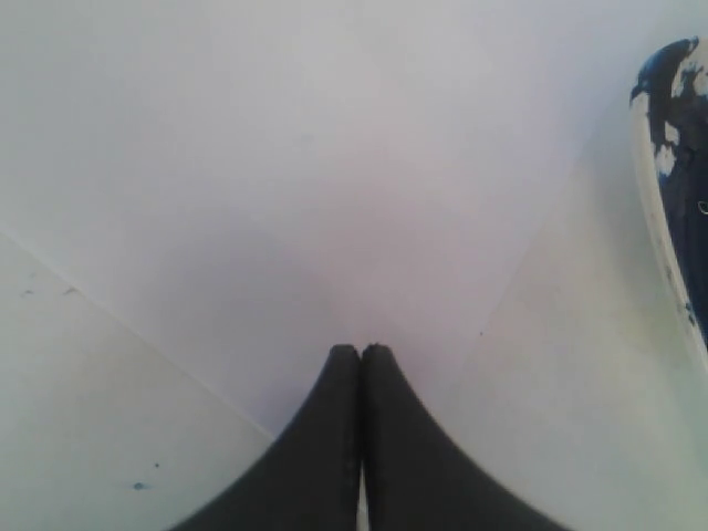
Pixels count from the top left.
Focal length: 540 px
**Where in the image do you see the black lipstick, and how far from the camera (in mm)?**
No black lipstick in view, so I can't say.

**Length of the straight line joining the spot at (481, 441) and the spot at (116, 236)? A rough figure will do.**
99mm

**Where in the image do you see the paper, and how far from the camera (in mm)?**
(332, 166), 145mm

